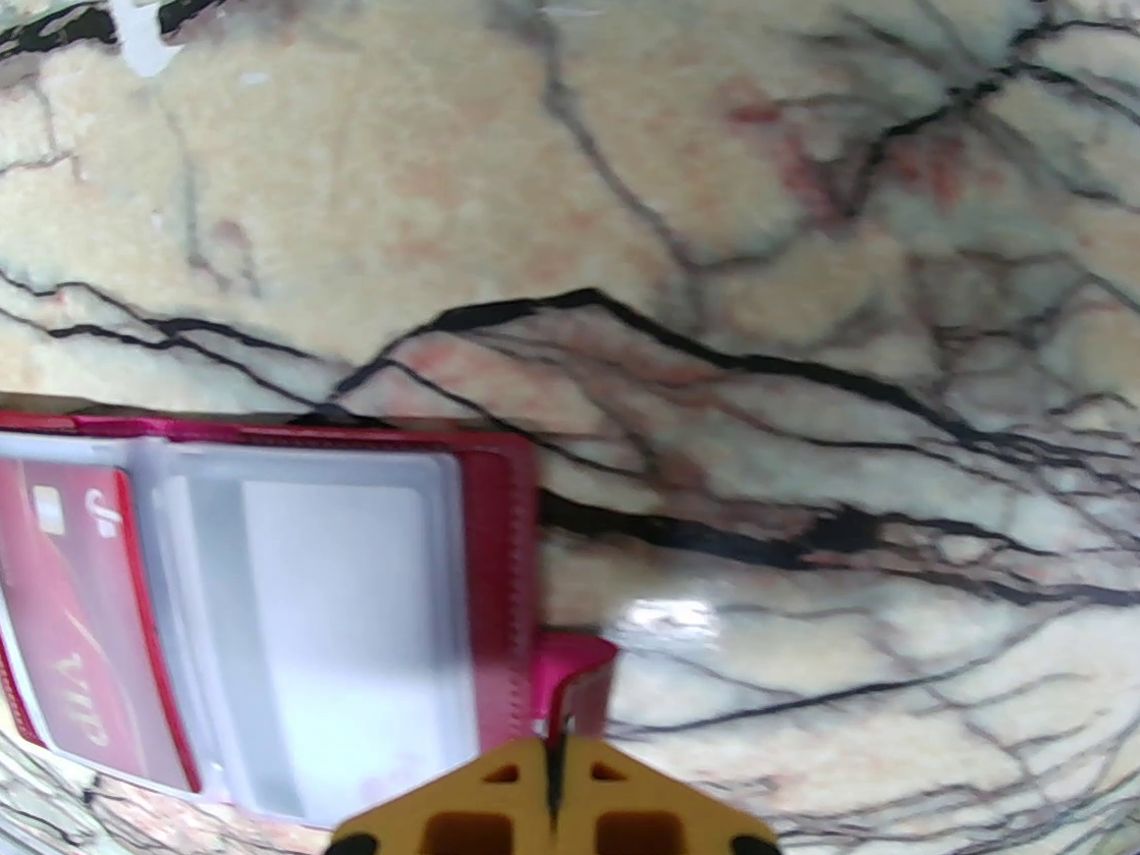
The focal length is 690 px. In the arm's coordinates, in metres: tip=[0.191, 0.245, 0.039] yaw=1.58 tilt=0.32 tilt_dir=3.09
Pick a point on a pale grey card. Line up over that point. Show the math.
Pale grey card: at (326, 602)
Spot straight below the gripper: (567, 593)
Offset right in the picture ≈ -0.045 m
Offset up in the picture ≈ 0.001 m
Picture right, in the arm's axes = (cos(yaw), sin(yaw)) = (cos(1.58), sin(1.58)) = (-0.009, 1.000)
Picture up, in the arm's axes = (-sin(yaw), cos(yaw)) = (-1.000, -0.009)
Move = offset right × picture right + offset up × picture up = -0.045 × (-0.009, 1.000) + 0.001 × (-1.000, -0.009) = (-0.001, -0.045) m
Target = tip + move = (0.191, 0.245) + (-0.001, -0.045) = (0.190, 0.200) m
Length of the move = √((-0.001)² + (-0.045)²) = 0.045 m
Lined up to begin with (within 0.02 m)? 0.045 ≥ 0.02, so no
